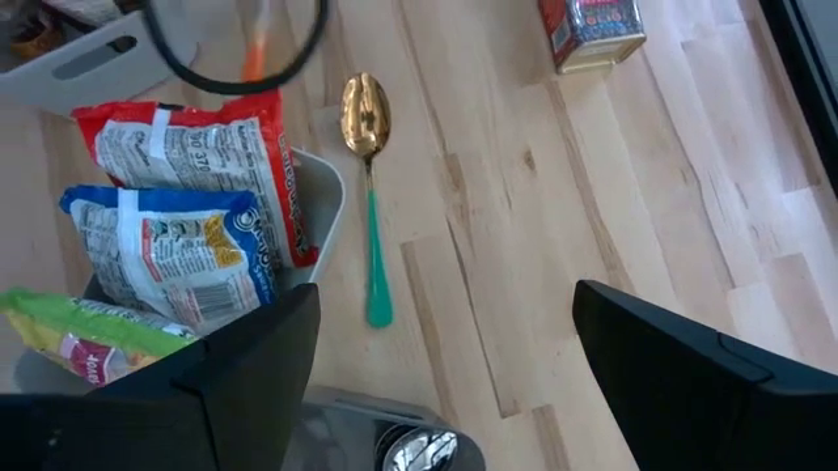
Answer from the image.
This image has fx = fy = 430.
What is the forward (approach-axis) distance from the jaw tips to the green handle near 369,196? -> Approx. 0.24m.
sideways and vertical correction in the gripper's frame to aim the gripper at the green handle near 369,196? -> Left: 0.05m, down: 0.04m.
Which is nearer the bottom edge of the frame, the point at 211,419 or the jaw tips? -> The point at 211,419.
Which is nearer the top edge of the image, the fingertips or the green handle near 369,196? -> The green handle near 369,196.
